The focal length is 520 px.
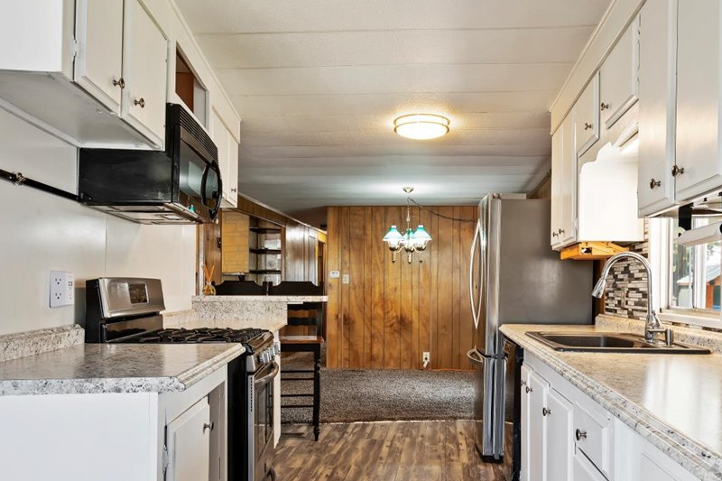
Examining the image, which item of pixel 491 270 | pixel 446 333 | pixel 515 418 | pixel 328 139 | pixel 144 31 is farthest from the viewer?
pixel 446 333

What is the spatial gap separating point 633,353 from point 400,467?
1.89m

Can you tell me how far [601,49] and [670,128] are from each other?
2.61 ft

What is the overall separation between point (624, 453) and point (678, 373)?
403 millimetres

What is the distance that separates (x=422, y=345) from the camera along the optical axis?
678 cm

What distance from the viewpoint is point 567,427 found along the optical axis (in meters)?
1.57

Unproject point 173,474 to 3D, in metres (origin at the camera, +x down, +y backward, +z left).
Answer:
(0.62, -1.37, 0.48)

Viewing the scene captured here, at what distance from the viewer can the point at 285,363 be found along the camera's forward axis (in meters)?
7.68

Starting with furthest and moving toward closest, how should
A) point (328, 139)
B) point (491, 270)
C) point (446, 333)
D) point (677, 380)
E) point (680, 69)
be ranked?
point (446, 333) → point (328, 139) → point (491, 270) → point (680, 69) → point (677, 380)

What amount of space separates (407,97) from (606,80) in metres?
1.24

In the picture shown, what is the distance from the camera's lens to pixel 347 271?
7012 mm

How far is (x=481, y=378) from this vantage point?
11.4ft

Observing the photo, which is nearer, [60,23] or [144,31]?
[60,23]

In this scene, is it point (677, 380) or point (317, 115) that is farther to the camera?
point (317, 115)

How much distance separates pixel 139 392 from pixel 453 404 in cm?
387

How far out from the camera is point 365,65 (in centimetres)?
272

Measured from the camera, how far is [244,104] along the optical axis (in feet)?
11.0

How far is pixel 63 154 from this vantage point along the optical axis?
2.07 meters

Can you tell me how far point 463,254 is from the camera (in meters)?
6.78

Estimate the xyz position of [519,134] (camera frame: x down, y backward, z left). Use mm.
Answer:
(-753, -3652, -1142)

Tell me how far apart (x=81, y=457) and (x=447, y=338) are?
19.0ft

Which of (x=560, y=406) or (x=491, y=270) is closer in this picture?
(x=560, y=406)

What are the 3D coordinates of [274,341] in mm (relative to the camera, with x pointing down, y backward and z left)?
(540, -2752, 443)
